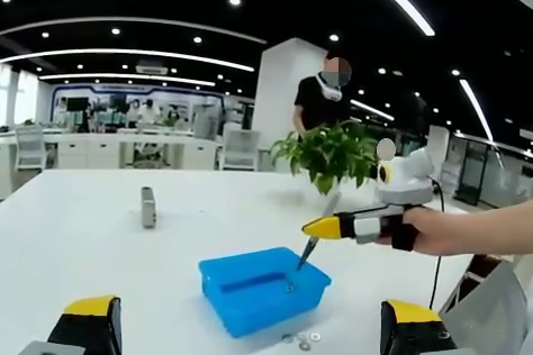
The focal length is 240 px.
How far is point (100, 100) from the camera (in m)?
4.413
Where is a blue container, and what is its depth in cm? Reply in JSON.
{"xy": [256, 290], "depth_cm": 35.7}
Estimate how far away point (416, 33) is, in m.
2.018
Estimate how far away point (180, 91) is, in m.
5.187
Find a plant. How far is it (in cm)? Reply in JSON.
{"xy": [339, 152], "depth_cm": 74.7}
